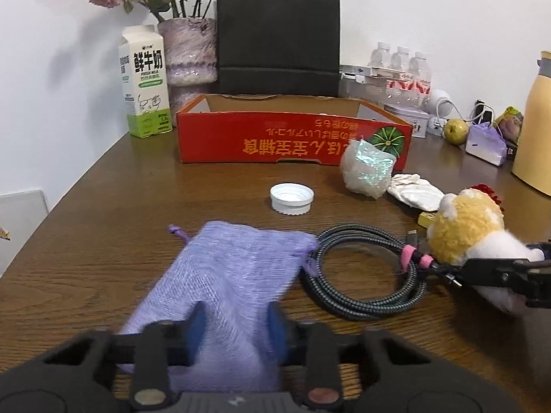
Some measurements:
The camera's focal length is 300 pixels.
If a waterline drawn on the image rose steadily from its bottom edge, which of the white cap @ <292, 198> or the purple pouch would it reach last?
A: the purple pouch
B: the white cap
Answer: B: the white cap
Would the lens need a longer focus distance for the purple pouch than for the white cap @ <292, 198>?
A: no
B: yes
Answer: A: no
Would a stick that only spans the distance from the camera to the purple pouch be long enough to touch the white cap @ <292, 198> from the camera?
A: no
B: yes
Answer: A: no
